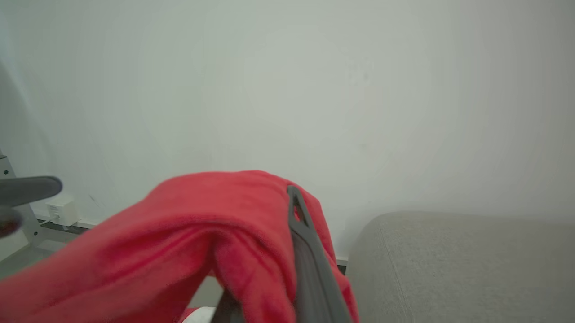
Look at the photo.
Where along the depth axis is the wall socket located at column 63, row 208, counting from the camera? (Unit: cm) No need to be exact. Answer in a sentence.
In this image, the depth of the wall socket located at column 63, row 208 is roughly 76 centimeters.
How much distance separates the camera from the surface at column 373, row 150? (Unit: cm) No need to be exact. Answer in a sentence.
The surface at column 373, row 150 appears at a camera distance of 55 centimeters.
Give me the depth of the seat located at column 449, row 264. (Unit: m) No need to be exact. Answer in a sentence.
The distance from the camera to the seat located at column 449, row 264 is 0.31 meters.
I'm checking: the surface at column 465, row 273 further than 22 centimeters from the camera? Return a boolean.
True
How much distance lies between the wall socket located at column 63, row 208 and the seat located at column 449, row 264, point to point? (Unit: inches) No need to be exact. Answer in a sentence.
Measured point to point, the wall socket located at column 63, row 208 and the seat located at column 449, row 264 are 45 inches apart.
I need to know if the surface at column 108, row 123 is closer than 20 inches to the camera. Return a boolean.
False
